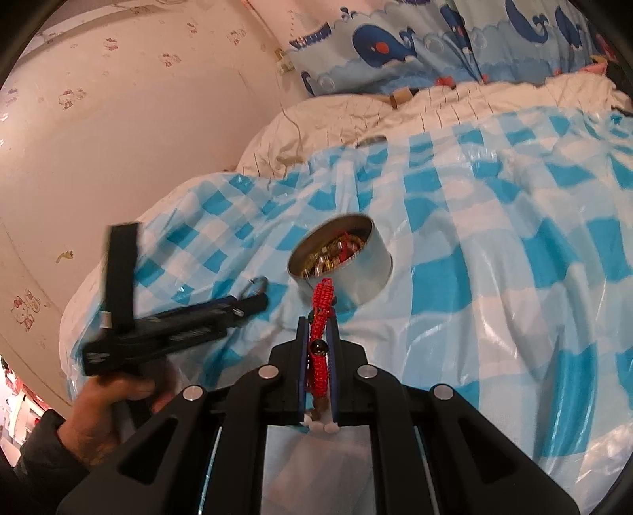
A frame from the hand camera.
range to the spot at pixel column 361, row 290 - 0.217 meters
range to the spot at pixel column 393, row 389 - 0.067 meters
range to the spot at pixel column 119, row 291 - 0.128 meters
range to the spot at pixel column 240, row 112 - 1.007 meters
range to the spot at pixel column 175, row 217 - 0.418 meters
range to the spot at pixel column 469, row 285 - 0.154 meters
